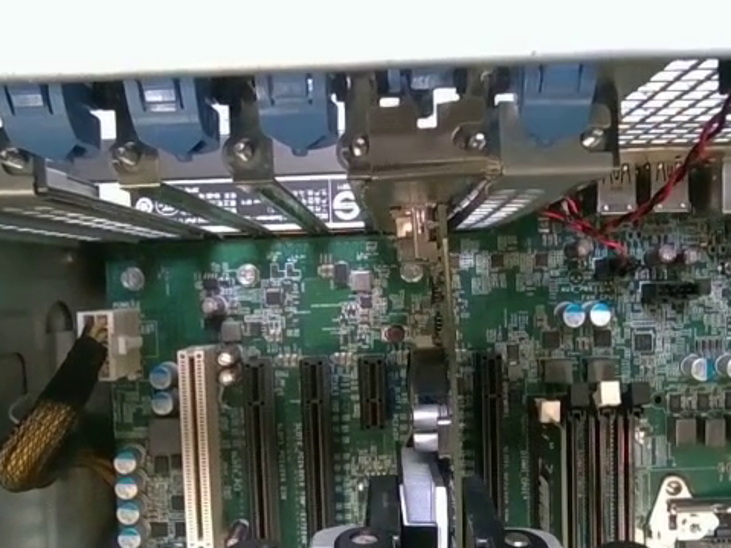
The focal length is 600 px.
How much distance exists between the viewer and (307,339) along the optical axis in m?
0.216

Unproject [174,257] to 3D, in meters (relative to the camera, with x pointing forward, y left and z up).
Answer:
(0.218, 0.068, 0.006)

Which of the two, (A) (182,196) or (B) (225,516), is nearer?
(A) (182,196)

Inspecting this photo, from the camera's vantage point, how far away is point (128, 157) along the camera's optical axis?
107 mm

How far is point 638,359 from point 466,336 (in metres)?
0.063

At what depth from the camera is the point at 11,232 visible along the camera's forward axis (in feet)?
0.531

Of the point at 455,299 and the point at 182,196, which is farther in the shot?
the point at 455,299

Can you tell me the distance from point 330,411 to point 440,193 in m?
0.108

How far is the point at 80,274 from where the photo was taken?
21.6 cm

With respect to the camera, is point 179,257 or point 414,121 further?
point 179,257

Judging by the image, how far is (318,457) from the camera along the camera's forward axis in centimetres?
21.0

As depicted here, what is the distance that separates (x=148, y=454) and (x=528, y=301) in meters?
0.147

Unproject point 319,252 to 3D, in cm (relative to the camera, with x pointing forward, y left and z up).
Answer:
(21.6, 1.6, 0.7)

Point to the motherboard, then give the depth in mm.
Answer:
(322, 306), 216 mm

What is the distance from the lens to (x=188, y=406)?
0.204 metres

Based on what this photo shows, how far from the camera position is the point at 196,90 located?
0.093m

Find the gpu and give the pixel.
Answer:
(421, 396)

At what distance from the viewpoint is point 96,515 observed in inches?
8.34

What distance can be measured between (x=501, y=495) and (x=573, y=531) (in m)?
0.030
